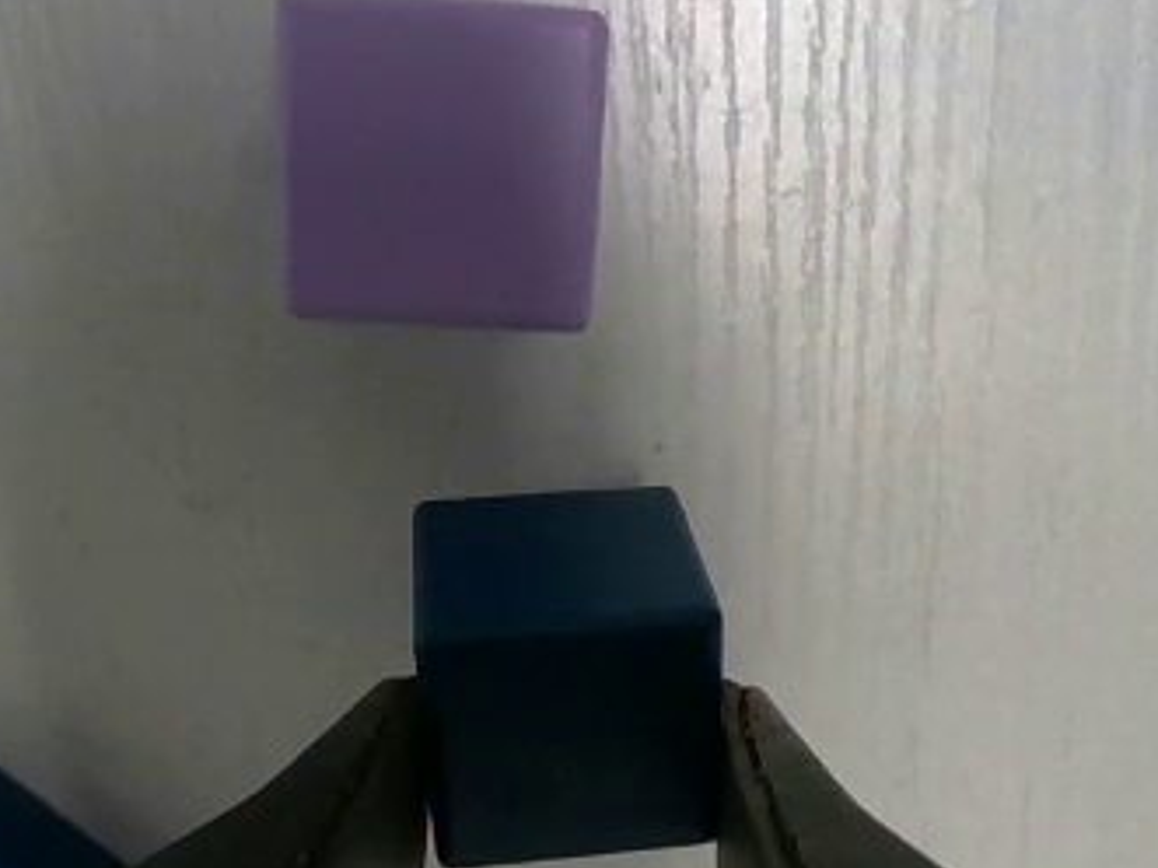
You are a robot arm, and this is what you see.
**Question:** What's the minimum gripper opening that fits around the dark blue cube near (x=568, y=610) in cm?
**Answer:** Roughly 2.9 cm.

**Question:** How wide does the smaller lilac cube near (x=442, y=120) measure in cm?
**Answer:** 2.9 cm or so.

**Question:** What's the depth to the smaller lilac cube near (x=442, y=120) in cm?
**Answer:** 12.5 cm.

